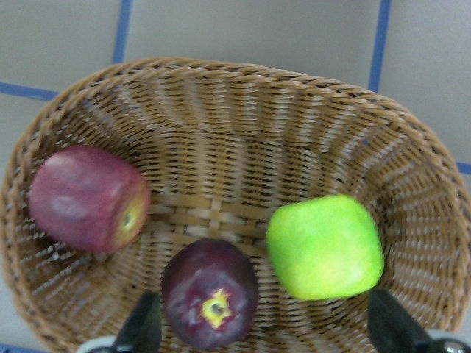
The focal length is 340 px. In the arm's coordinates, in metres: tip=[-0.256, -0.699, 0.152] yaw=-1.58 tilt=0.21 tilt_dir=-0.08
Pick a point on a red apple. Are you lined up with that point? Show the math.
Red apple: at (89, 200)
Going straight down, the gripper lands at: (252, 266)
Offset right in the picture ≈ -0.108 m
Offset up in the picture ≈ 0.051 m
Picture right, in the arm's axes = (cos(yaw), sin(yaw)) = (cos(-1.58), sin(-1.58)) = (-0.009, -1.000)
Picture up, in the arm's axes = (-sin(yaw), cos(yaw)) = (1.000, -0.009)
Move = offset right × picture right + offset up × picture up = -0.108 × (-0.009, -1.000) + 0.051 × (1.000, -0.009) = (0.052, 0.108) m
New position = tip + move = (-0.256, -0.699) + (0.052, 0.108) = (-0.204, -0.591) m
Distance to move = √(0.052² + 0.108²) = 0.120 m
Lined up (within 0.02 m)? 0.120 ≥ 0.02, so no
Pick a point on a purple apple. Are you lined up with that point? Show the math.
Purple apple: at (210, 287)
Going straight down, the gripper lands at: (252, 266)
Offset right in the picture ≈ -0.030 m
Offset up in the picture ≈ -0.009 m
Picture right, in the arm's axes = (cos(yaw), sin(yaw)) = (cos(-1.58), sin(-1.58)) = (-0.009, -1.000)
Picture up, in the arm's axes = (-sin(yaw), cos(yaw)) = (1.000, -0.009)
Move = offset right × picture right + offset up × picture up = -0.030 × (-0.009, -1.000) + (-0.009) × (1.000, -0.009) = (-0.009, 0.030) m
New position = tip + move = (-0.256, -0.699) + (-0.009, 0.030) = (-0.265, -0.669) m
Distance to move = √((-0.009)² + 0.030²) = 0.031 m
Lined up (within 0.02 m)? 0.031 ≥ 0.02, so no
